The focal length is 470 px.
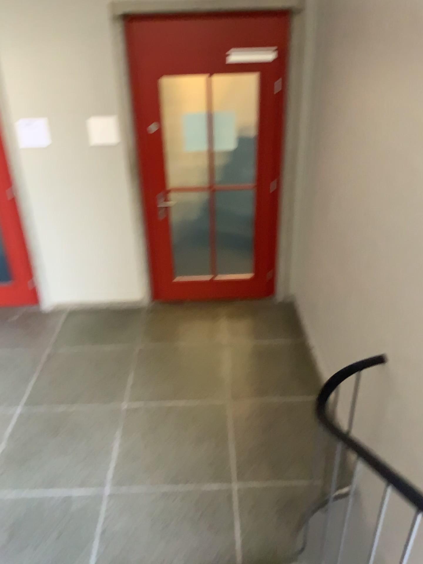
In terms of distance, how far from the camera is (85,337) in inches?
158

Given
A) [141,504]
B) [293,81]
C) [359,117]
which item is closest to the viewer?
[359,117]

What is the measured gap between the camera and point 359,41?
7.74 ft

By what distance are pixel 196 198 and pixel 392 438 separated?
2.58m

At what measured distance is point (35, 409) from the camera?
3.24 metres

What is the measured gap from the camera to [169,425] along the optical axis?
3088 millimetres

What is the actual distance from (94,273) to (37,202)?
779 mm

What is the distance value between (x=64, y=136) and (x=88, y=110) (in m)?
0.29

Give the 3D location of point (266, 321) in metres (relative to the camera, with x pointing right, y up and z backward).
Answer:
(0.49, -0.37, -4.19)

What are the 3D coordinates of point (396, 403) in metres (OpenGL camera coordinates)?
(0.80, -0.53, -2.04)

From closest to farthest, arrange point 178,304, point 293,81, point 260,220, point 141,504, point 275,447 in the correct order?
point 141,504 < point 275,447 < point 293,81 < point 260,220 < point 178,304

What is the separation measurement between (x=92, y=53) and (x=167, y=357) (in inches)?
92.4

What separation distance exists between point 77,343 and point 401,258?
283cm

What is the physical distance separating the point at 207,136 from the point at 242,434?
2300 millimetres

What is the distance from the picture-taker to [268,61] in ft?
11.5

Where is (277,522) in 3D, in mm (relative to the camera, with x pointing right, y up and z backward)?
(343, -1272, -2461)

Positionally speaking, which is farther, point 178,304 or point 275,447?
point 178,304

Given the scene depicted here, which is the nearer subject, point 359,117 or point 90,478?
point 359,117

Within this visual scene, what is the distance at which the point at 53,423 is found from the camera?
10.3 feet

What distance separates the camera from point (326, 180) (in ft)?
10.0

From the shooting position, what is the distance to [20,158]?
12.3 feet

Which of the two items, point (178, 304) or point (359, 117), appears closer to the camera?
point (359, 117)

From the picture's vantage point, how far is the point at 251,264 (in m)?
4.31
